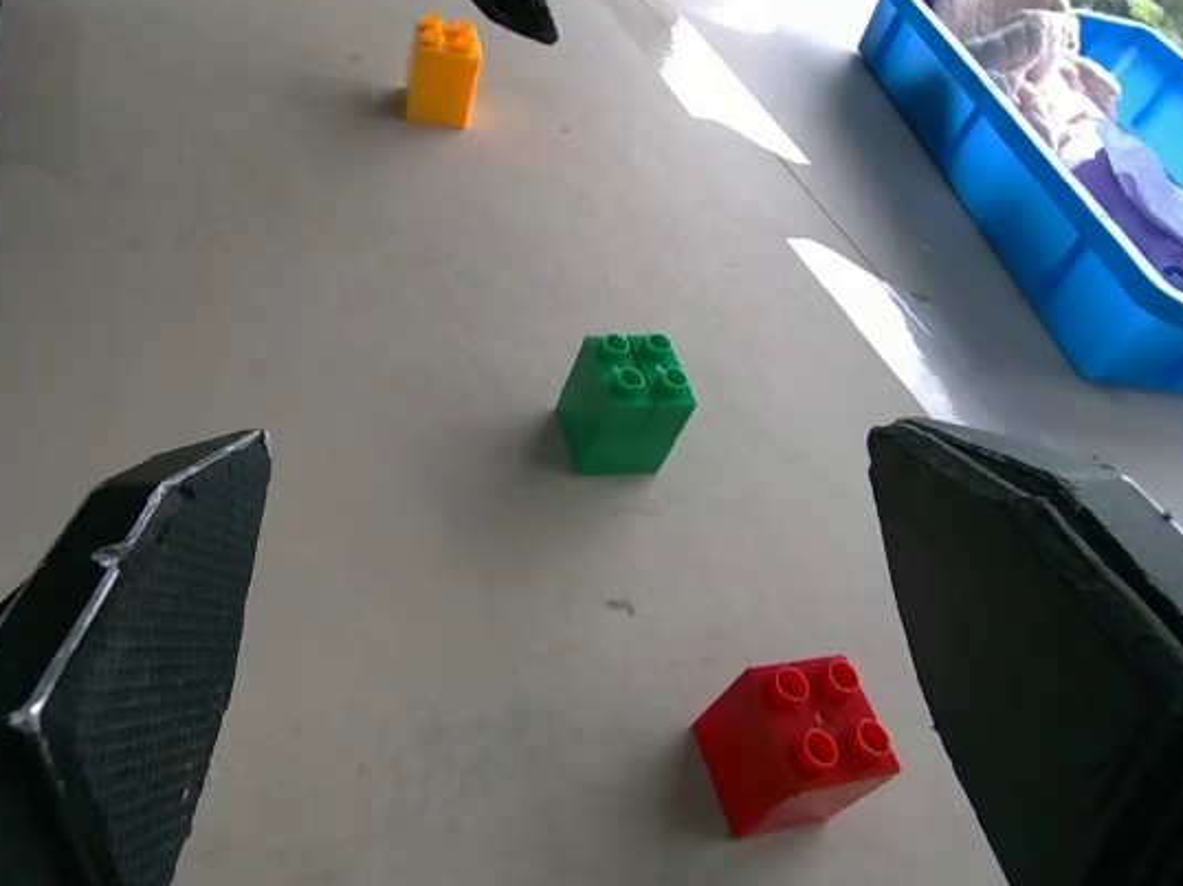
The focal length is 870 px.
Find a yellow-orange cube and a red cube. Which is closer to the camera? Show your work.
Yellow-orange cube: at (447, 56), depth ≈ 37.6 cm
Red cube: at (792, 741), depth ≈ 20.0 cm
Compare the depths: 20.0 < 37.6
Closer: red cube
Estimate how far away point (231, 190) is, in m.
0.34
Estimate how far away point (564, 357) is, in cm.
32.5
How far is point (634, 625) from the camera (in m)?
0.26
